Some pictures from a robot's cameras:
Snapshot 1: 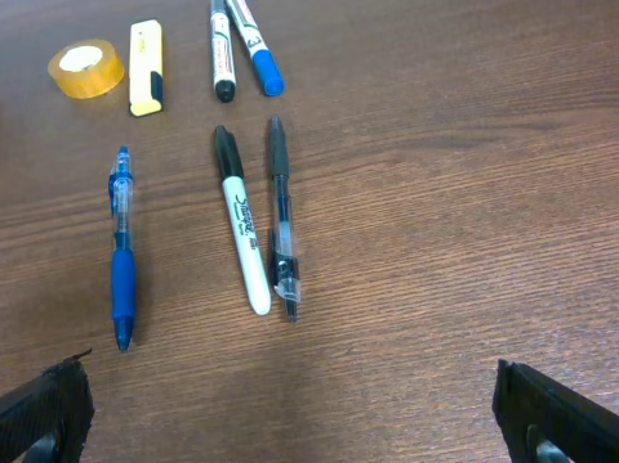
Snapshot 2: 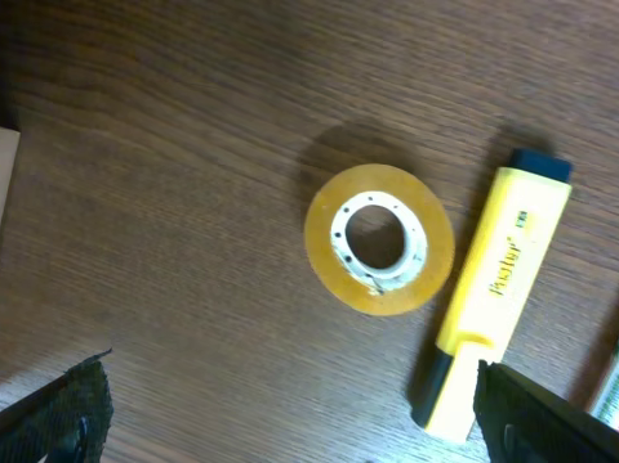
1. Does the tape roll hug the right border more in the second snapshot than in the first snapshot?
yes
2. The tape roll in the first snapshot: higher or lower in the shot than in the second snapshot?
higher
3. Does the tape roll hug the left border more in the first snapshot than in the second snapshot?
yes
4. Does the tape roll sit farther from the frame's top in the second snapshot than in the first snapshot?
yes
